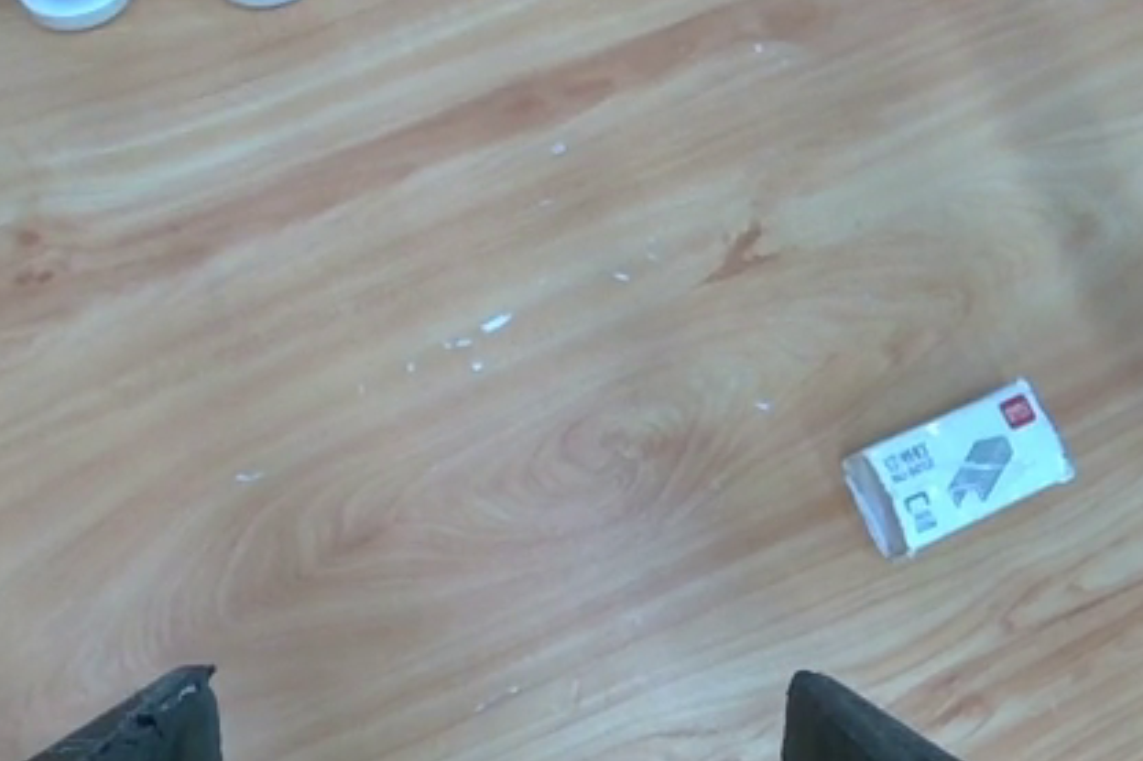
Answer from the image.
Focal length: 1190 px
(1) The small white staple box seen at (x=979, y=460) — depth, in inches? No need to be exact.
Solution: about 13 in
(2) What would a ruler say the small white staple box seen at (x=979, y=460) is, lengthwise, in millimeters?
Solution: about 57 mm
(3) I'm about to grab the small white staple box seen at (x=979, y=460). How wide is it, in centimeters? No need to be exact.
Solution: about 3 cm
